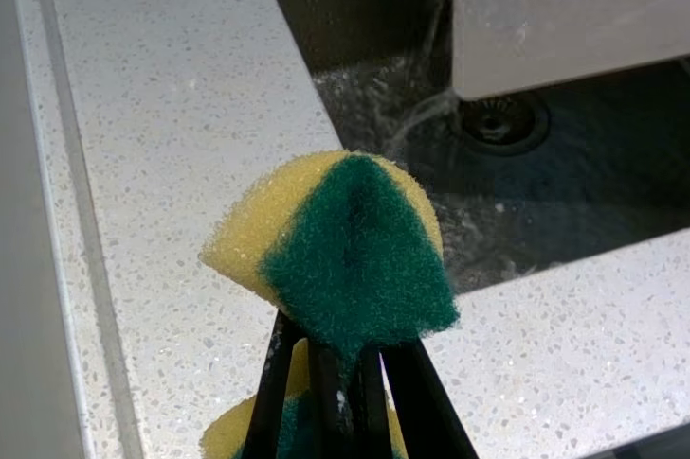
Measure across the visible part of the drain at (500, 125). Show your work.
Actual span ~ 10.2 cm
Endpoints: (460, 132), (548, 118)
Span in the image = sqrt((548 - 460)**2 + (132 - 118)**2) = 89 px
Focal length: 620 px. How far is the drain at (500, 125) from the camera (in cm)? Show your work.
Distance = focal length * actual span / span in the image = 620 * 10.2 / 89 = 71.1 cm
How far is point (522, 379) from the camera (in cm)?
30.6
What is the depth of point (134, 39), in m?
0.44
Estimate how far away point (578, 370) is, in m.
0.31
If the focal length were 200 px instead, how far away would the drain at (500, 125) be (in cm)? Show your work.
Distance = focal length * actual span / span in the image = 200 * 10.2 / 89 = 22.9 cm
